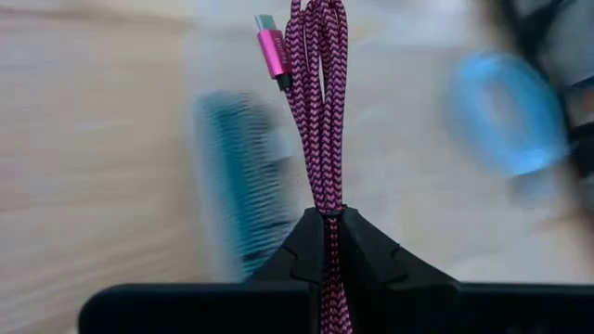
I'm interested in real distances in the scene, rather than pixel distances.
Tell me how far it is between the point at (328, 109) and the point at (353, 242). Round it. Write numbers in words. Five centimetres
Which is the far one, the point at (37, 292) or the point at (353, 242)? The point at (37, 292)
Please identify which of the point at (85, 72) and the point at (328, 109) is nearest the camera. The point at (328, 109)
